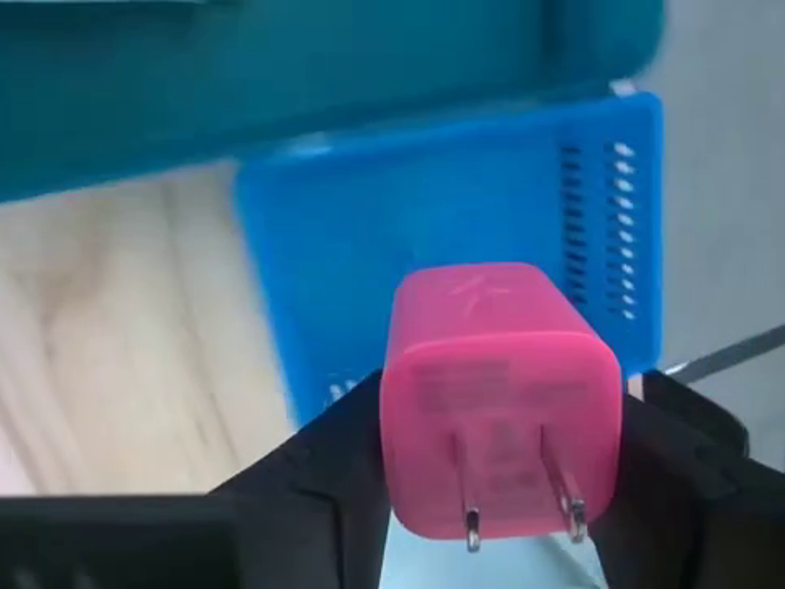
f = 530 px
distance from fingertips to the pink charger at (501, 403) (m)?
0.038

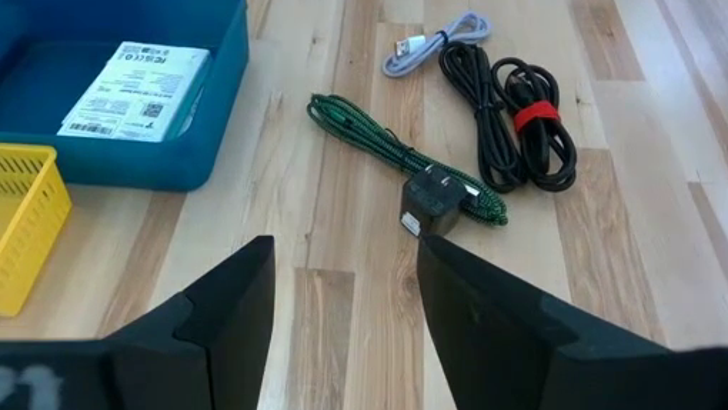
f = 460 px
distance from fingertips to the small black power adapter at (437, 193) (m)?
0.190

